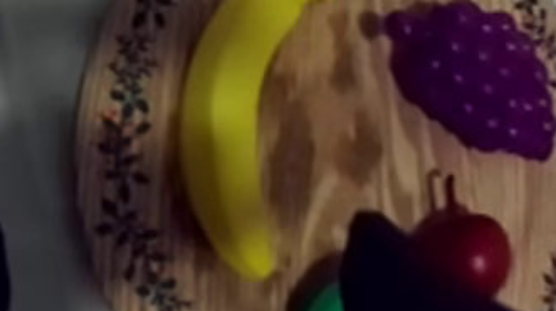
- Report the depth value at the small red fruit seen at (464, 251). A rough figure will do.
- 30 cm
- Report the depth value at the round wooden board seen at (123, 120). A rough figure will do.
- 28 cm
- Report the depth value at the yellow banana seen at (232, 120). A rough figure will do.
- 27 cm
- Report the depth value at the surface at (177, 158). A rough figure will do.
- 29 cm
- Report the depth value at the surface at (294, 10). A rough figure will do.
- 29 cm
